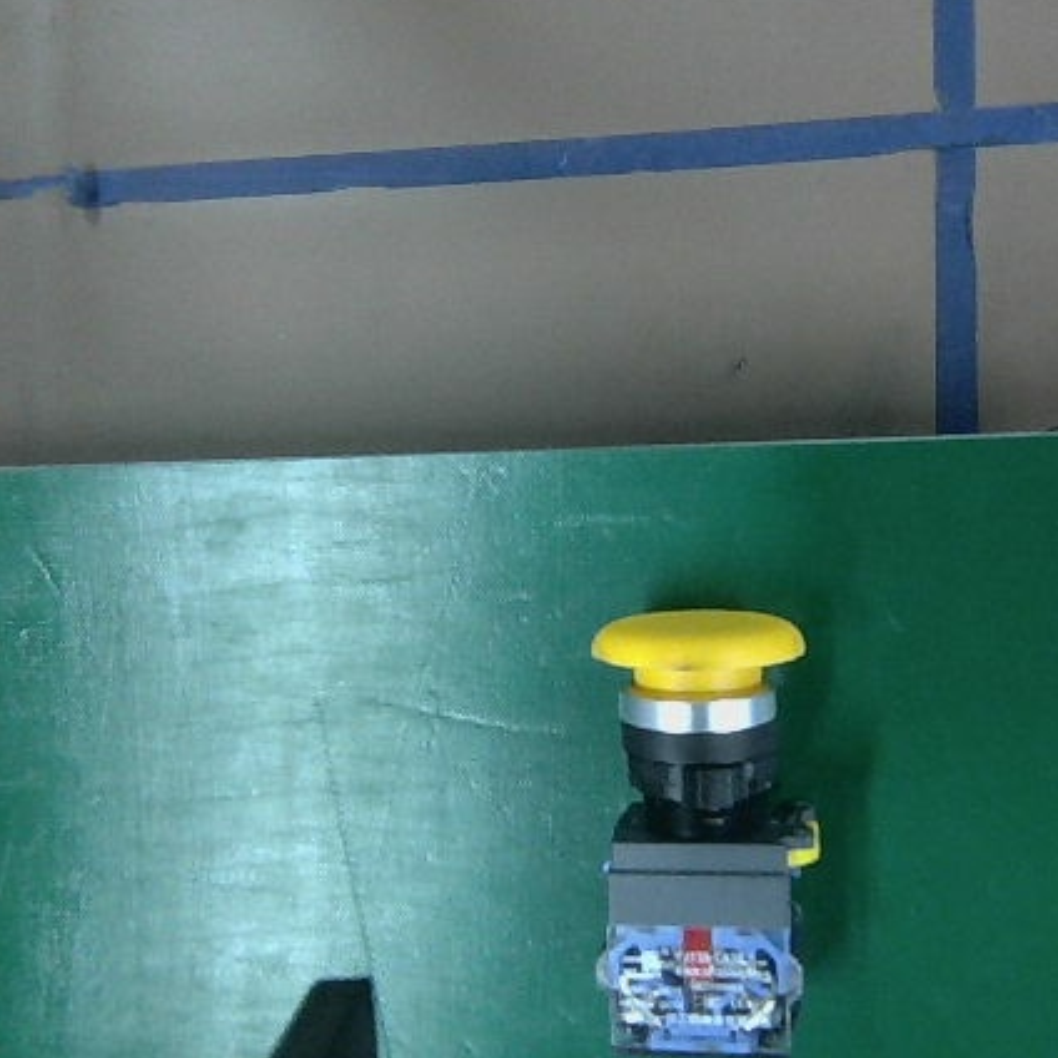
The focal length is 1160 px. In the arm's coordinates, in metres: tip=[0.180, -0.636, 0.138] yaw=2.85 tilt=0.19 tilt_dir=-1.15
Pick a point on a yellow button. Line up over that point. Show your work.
Yellow button: at (684, 655)
Spot straight below the gripper: (737, 913)
Gap right in the image ≈ -0.008 m
Gap up in the image ≈ 0.047 m
Image right, in the arm's axes = (cos(yaw), sin(yaw)) = (cos(2.85), sin(2.85)) = (-0.958, 0.287)
Image up, in the arm's axes = (-sin(yaw), cos(yaw)) = (-0.287, -0.958)
Move = gap right · image right + gap up · image up = -0.008 · (-0.958, 0.287) + 0.047 · (-0.287, -0.958) = (-0.006, -0.047) m
New position = tip + move = (0.180, -0.636) + (-0.006, -0.047) = (0.174, -0.683) m
Length of the move = √((-0.006)² + (-0.047)²) = 0.047 m
Lined up before moving (within 0.02 m)? 0.047 ≥ 0.02, so no
